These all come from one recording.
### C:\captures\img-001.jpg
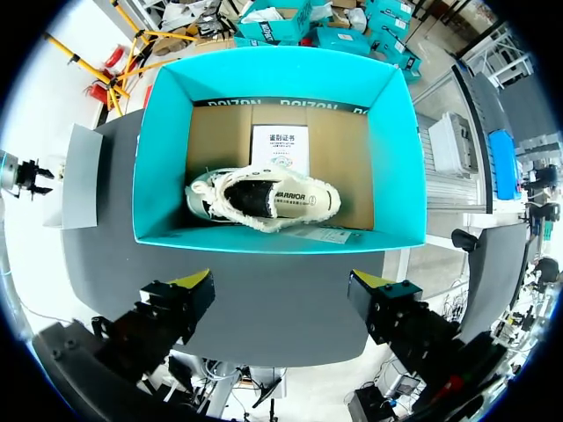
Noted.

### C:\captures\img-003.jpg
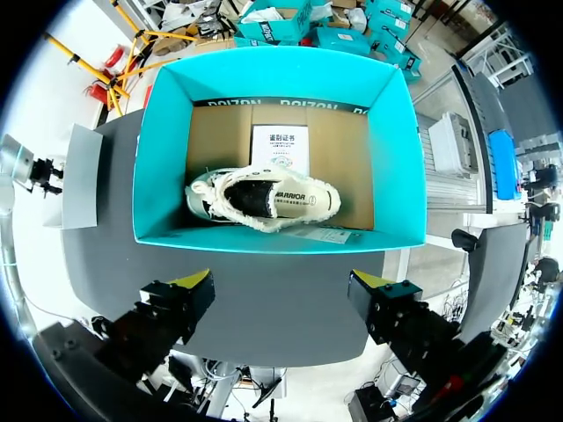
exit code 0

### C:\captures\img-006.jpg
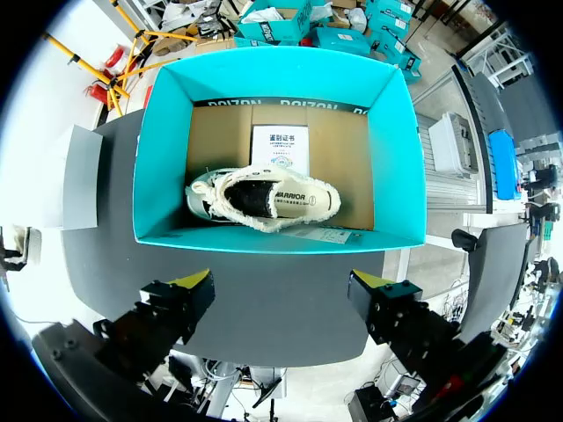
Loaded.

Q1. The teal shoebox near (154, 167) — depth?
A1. Depth: 23.3cm.

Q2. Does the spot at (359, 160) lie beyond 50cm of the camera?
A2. No

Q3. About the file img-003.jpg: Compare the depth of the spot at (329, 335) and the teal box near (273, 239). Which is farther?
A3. The farther one is the spot at (329, 335).

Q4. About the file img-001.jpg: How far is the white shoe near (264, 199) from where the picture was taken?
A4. Depth: 26.7cm.

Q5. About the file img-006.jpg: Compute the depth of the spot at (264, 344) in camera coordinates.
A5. 35.3cm from the camera.

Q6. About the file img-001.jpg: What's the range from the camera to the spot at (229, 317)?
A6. Its depth is about 35.0cm.

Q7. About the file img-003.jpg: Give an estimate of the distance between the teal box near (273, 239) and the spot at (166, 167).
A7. Approximately 22.2cm.

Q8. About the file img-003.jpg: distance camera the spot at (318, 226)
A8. Roughly 32.2cm from the viewpoint.

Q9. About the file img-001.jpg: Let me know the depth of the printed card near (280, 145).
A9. 34.6cm.

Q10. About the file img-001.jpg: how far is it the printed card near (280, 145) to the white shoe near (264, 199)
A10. Straight line: 13.7cm.

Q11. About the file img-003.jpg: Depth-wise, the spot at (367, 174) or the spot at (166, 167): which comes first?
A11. The spot at (166, 167), by the look of it.

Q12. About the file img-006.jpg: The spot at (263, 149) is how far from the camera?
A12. The camera is 34.7cm from the spot at (263, 149).

